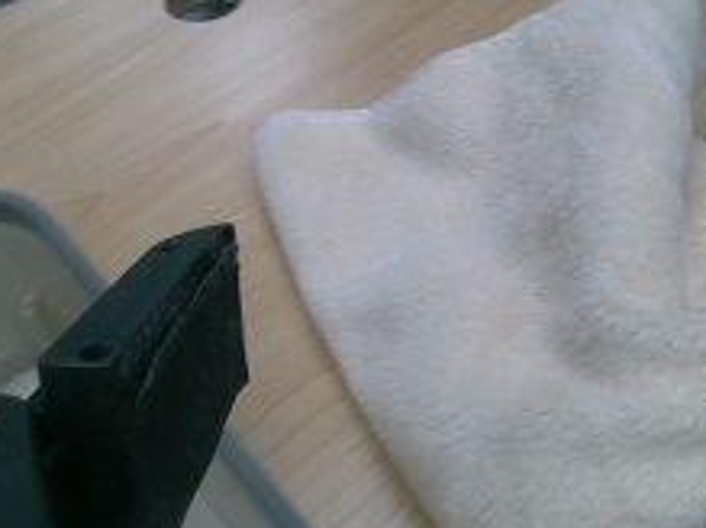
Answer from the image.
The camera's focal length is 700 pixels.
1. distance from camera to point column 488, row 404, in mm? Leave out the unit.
237
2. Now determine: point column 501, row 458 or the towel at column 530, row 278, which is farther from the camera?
towel at column 530, row 278
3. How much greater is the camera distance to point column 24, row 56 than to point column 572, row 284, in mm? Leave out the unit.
171
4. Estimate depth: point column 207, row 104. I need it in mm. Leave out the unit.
380
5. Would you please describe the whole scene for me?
A pale, fluffy cloth lies loosely folded on a light wood-grain surface, filling much of the right side. A black gripper finger reaches in from the lower left, above part of a clear container with a grey-blue rim. A round hole in the surface is partly visible near the top.
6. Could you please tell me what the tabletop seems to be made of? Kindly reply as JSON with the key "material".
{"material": "wood or wood-effect laminate"}
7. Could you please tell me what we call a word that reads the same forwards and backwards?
A palindrome
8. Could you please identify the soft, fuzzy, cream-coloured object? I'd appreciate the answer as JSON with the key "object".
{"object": "towel"}
